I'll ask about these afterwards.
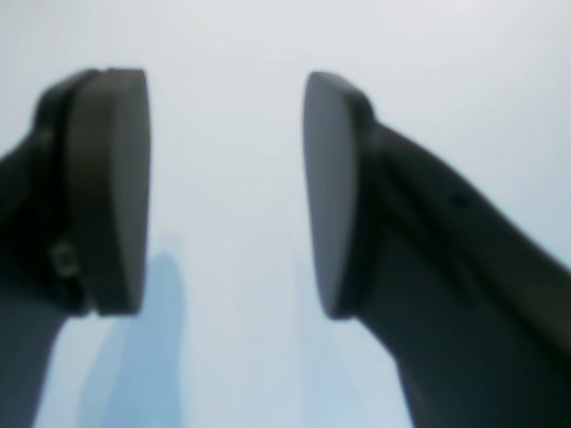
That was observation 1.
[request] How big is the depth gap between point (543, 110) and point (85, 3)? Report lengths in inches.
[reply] approx. 1.4 inches
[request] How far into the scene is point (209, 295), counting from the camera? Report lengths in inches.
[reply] approx. 7.8 inches
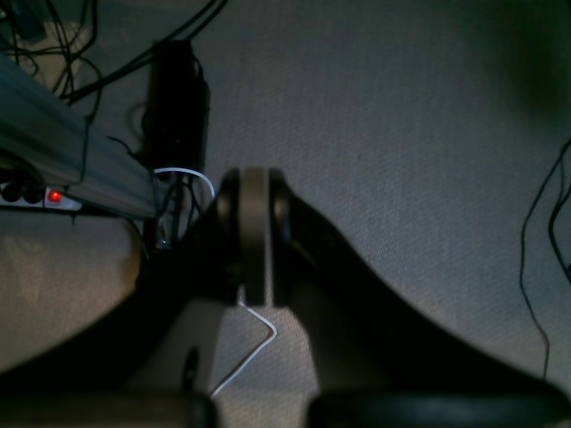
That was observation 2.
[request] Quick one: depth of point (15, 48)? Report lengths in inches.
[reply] approx. 27.4 inches
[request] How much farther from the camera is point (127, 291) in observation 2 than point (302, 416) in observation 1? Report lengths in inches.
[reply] 19.1 inches
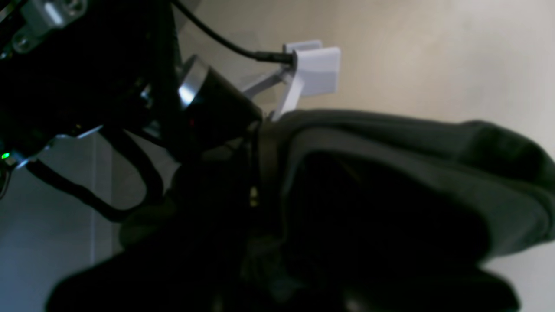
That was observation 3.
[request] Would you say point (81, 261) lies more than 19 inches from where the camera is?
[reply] yes
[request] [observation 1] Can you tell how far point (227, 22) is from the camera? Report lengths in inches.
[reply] approx. 8.1 inches
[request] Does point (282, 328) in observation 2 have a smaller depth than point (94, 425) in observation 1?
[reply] no
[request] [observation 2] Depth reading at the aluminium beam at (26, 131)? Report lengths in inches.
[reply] approx. 7.9 inches
